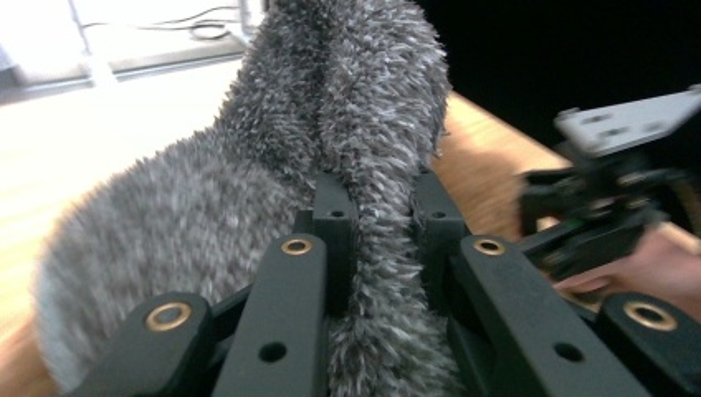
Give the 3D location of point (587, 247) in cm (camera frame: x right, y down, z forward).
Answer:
(14.7, 3.0, 22.1)

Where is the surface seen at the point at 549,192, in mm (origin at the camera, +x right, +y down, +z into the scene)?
(149, -5, 268)

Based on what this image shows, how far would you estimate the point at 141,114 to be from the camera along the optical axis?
0.398 m

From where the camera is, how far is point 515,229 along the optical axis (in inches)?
14.08

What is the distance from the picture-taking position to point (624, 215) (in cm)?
22.4

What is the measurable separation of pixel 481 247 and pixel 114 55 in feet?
6.757

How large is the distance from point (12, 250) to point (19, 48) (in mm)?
1746

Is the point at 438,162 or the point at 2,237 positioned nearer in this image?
the point at 2,237

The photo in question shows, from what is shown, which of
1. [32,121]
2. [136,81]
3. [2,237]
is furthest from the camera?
[136,81]

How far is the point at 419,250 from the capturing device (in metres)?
0.087

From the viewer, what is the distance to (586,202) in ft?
0.766

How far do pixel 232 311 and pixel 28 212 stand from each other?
0.320 metres

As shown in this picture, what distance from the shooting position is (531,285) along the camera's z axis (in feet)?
0.211

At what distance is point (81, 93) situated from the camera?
407 mm

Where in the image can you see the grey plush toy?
(248, 205)

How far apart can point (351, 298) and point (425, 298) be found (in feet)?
0.058

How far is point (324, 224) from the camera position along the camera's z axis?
0.083 metres

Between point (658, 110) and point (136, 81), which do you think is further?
point (136, 81)
